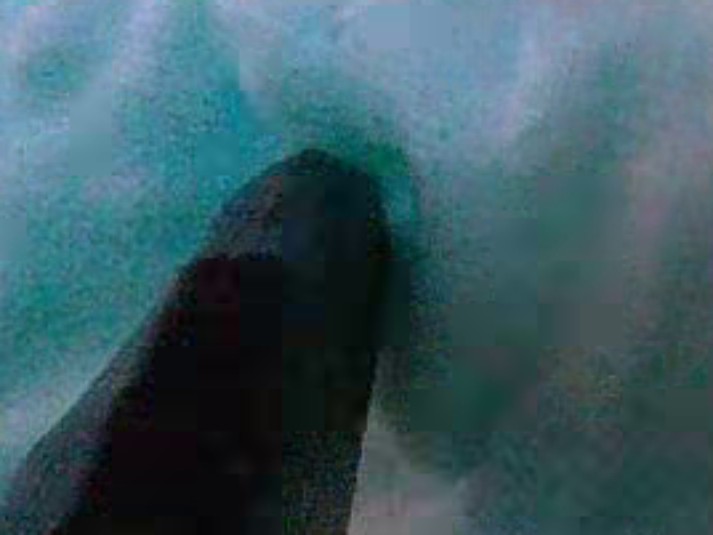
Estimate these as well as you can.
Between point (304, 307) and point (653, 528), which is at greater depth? point (653, 528)
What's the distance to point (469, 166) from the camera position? approx. 8.5 centimetres
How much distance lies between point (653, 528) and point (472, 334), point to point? approx. 2.6 centimetres
